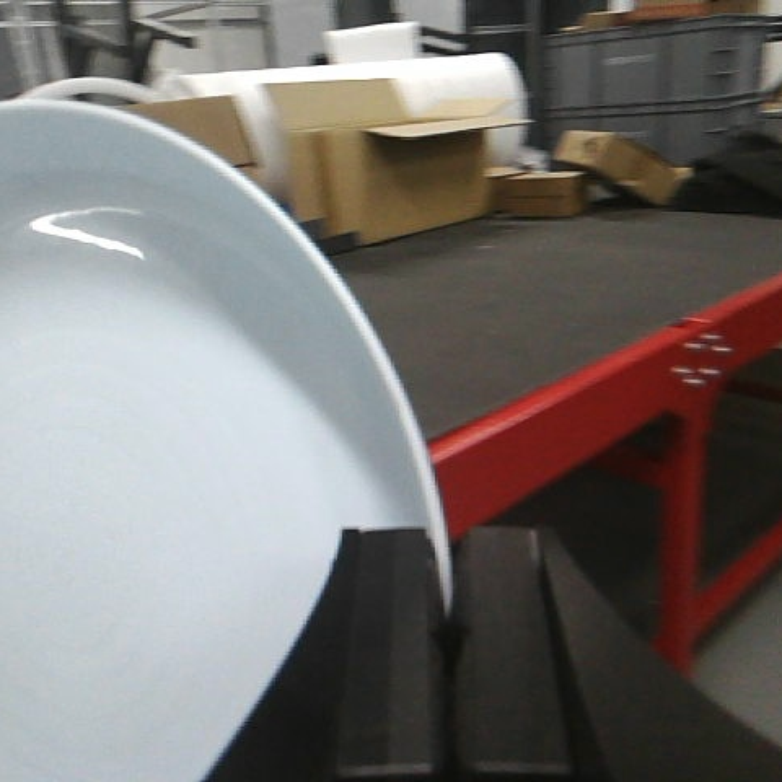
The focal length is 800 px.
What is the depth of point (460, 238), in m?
1.879
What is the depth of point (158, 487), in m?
0.165
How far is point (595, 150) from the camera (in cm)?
195.4
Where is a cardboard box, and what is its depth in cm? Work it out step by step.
Position in the image: (611, 155)
Endpoints: (613, 180), (631, 140)
Size in the image = sqrt((631 - 613)^2 + (180 - 140)^2) = 44 px
Physical size: about 10.7 cm
Depth = focal length * physical size / size in the image = 800 * 10.7 / 44 = 194.5 cm
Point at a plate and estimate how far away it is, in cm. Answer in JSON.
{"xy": [163, 406], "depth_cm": 16.8}
